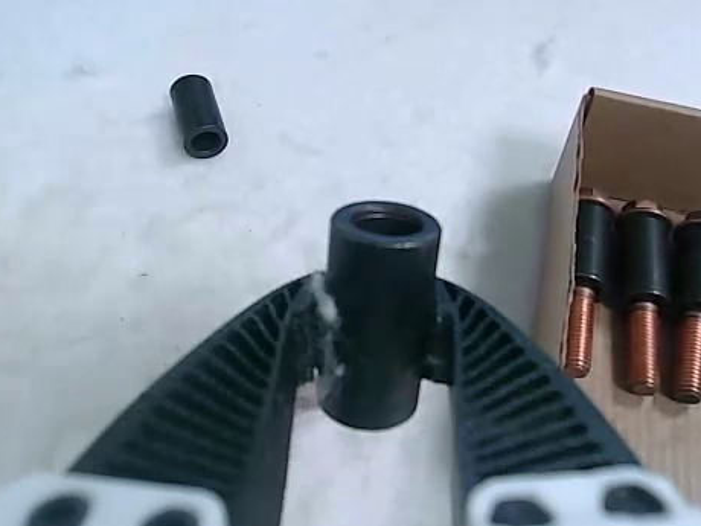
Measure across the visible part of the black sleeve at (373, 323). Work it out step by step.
Actual size ≈ 4.3 cm
Edges: (368, 429), (380, 201)
Size in pixels = √((380 − 368)² + (429 − 201)²) = 228 px
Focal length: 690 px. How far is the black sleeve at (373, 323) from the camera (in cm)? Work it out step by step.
Distance = focal length × actual size / size in pixels = 690 × 4.3 / 228 = 13.0 cm
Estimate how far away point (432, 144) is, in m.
0.298
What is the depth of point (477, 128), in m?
0.308
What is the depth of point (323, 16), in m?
0.350
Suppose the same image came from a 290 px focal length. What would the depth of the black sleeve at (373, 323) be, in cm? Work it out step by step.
Distance = focal length × actual size / size in pixels = 290 × 4.3 / 228 = 5.5 cm
